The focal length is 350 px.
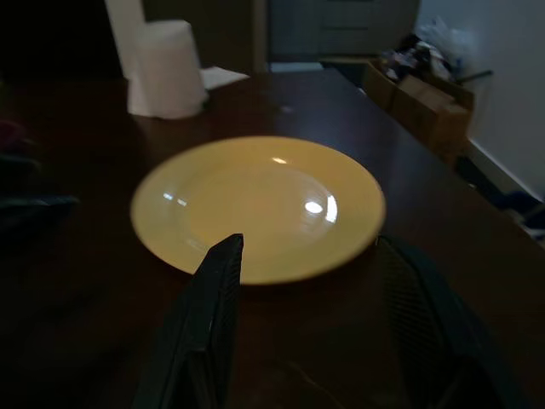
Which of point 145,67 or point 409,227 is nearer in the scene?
point 409,227

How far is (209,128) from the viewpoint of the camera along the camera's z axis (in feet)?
1.419

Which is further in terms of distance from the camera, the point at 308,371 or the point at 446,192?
the point at 446,192

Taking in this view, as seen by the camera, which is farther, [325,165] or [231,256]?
[325,165]

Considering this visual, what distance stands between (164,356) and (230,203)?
0.746ft

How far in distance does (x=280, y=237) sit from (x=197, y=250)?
59 mm

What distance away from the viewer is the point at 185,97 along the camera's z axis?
0.459 meters

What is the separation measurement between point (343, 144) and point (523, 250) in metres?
0.200

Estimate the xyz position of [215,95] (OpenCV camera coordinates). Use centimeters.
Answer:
(-8.1, -15.5, 52.4)

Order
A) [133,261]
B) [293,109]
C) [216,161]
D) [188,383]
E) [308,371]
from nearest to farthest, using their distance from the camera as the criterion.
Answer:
[188,383] < [308,371] < [133,261] < [216,161] < [293,109]

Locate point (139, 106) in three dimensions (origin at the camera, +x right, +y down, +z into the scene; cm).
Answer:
(-16.8, -12.0, 45.1)

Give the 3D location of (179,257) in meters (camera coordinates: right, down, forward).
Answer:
(-0.059, 0.038, 0.228)

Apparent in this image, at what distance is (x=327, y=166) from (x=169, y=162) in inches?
5.69

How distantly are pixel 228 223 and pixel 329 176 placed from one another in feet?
0.329

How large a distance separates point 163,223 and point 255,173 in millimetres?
101

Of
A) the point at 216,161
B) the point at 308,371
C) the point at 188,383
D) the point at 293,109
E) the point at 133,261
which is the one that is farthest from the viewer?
the point at 293,109

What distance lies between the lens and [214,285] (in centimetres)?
8.0

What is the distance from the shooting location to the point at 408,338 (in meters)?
0.083

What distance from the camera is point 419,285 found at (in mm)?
79

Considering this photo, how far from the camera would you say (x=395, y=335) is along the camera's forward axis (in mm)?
92

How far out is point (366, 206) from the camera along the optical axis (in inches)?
10.47

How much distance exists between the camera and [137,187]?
1.060ft

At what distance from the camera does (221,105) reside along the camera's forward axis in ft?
1.615
